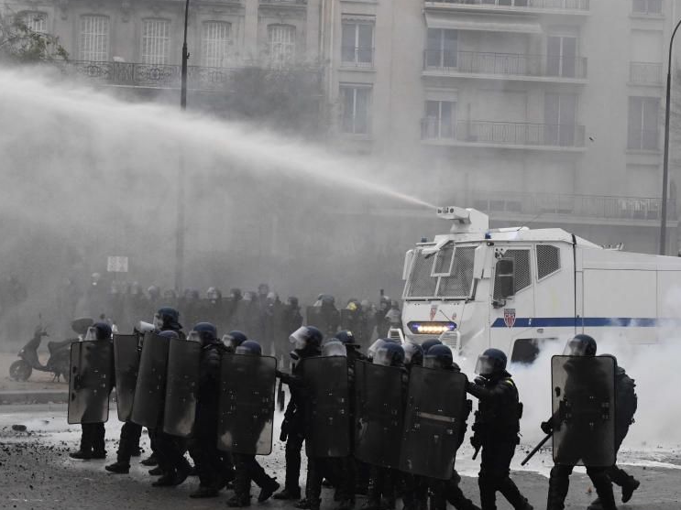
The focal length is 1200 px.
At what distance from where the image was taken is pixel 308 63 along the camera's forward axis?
39110 mm

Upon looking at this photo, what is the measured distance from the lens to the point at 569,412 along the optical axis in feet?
29.5

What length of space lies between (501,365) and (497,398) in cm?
29

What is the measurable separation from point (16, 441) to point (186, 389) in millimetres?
3464

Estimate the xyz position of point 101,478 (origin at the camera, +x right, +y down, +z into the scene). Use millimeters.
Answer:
(-2114, 1977, 10586)

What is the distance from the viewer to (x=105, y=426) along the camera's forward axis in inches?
571

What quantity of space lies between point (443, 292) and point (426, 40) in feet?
85.3

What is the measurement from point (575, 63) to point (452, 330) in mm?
25535

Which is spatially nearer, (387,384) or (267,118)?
(387,384)

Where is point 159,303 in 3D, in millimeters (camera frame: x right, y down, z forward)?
(-4043, 1089, 26846)

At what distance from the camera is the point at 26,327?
3059 cm

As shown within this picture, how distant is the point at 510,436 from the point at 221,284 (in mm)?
28248

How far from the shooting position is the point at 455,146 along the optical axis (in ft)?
130

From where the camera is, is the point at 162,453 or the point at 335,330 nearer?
the point at 162,453

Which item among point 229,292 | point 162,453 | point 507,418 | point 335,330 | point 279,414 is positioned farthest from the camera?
point 229,292

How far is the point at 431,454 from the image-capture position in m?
8.55

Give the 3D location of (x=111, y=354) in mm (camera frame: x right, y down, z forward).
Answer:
(-2234, 975, 11695)

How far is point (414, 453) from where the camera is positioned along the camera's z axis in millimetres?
8661

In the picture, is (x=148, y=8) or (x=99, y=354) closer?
(x=99, y=354)

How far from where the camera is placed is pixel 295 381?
957cm

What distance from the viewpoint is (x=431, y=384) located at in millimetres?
8610

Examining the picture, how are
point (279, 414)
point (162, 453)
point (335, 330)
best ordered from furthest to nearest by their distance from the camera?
point (335, 330)
point (279, 414)
point (162, 453)

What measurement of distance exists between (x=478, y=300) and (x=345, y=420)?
6.91 m
